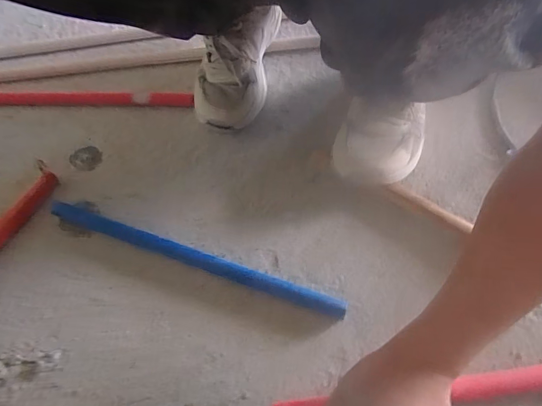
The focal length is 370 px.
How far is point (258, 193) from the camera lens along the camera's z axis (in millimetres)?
510

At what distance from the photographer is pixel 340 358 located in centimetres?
37.5

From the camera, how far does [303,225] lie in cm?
46.6

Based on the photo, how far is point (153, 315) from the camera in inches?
16.60

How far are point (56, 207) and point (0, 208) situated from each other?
114 millimetres

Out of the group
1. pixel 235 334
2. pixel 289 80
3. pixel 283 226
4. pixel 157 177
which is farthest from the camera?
pixel 289 80

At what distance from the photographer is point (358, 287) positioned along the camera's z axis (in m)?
0.41

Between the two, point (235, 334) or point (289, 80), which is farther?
point (289, 80)

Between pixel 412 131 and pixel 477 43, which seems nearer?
pixel 477 43

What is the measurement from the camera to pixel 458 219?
43.8 centimetres

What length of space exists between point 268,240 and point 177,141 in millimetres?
228

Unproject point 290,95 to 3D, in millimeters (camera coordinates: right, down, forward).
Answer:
(35, -183, 627)

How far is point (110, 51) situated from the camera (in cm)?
73.1

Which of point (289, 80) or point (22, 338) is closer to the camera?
point (22, 338)

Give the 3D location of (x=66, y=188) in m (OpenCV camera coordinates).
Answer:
(-0.291, -0.020, 0.545)

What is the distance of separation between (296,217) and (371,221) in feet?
0.31

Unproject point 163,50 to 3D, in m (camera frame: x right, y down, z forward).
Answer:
(-0.203, -0.289, 0.714)

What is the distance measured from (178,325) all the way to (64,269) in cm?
16.7

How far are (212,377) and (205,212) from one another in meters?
0.20

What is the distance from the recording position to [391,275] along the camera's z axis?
0.42 metres

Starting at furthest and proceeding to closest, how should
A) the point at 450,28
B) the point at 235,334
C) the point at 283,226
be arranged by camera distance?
the point at 283,226 → the point at 235,334 → the point at 450,28

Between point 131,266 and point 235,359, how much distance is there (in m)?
0.17

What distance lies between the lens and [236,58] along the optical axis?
549 mm
